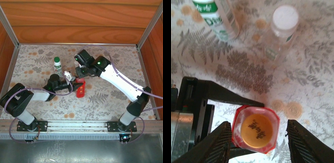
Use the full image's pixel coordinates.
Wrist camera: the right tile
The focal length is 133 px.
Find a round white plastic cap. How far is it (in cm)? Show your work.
Position in the image: (285, 17)
Edges: (272, 18), (297, 23)
Size in pixels = sqrt((297 - 272)^2 + (23 - 18)^2) = 25 px
Real size ≈ 3.6 cm
Distance = focal length * real size / size in pixels = 133 * 3.6 / 25 = 19.2 cm
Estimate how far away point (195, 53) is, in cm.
35.9
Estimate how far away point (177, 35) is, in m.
0.367
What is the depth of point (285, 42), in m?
0.229
